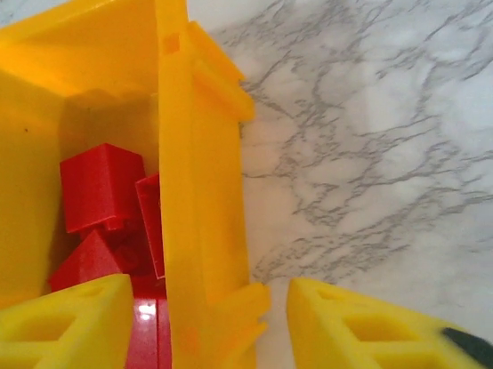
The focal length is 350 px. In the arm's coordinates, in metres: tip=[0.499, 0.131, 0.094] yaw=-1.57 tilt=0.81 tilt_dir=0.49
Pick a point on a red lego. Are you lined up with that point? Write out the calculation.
Red lego: at (100, 176)
Going straight down, the gripper lands at: (210, 294)
Gap right in the picture ≈ -0.079 m
Gap up in the picture ≈ 0.047 m
Picture right, in the arm's axes = (cos(yaw), sin(yaw)) = (cos(-1.57), sin(-1.57)) = (0.001, -1.000)
Picture up, in the arm's axes = (-sin(yaw), cos(yaw)) = (1.000, 0.001)
Move = gap right × picture right + gap up × picture up = -0.079 × (0.001, -1.000) + 0.047 × (1.000, 0.001) = (0.047, 0.079) m
New position = tip + move = (0.499, 0.131) + (0.047, 0.079) = (0.546, 0.210) m
Length of the move = √(0.047² + 0.079²) = 0.092 m
Lined up (within 0.02 m)? 0.092 ≥ 0.02, so no
